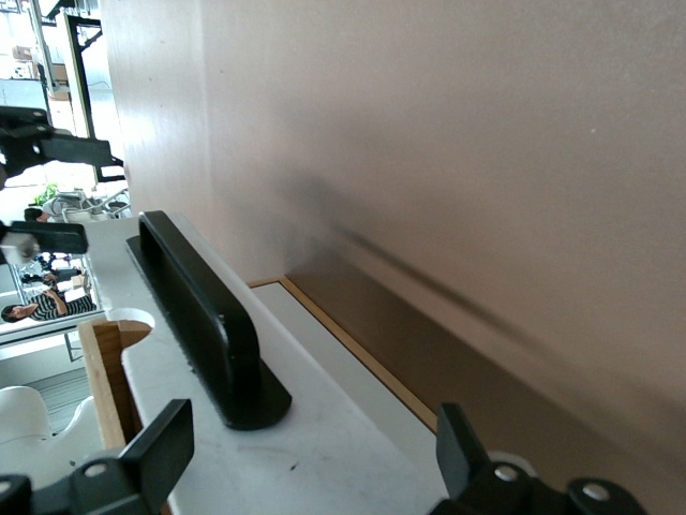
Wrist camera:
**What distance is pixel x=352, y=65 from the camera at (millimeters)? A rough figure will do. Don't use digits.**
three hundred four millimetres

**More than 1000 millimetres between the camera and pixel x=194, y=168? Answer yes or no.**
no

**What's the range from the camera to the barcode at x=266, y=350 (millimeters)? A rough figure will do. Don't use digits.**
barcode not visible

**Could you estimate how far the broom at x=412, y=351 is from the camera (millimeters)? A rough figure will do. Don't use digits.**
can't see any broom

**Find a panel and give the pixel.**
x=323, y=430

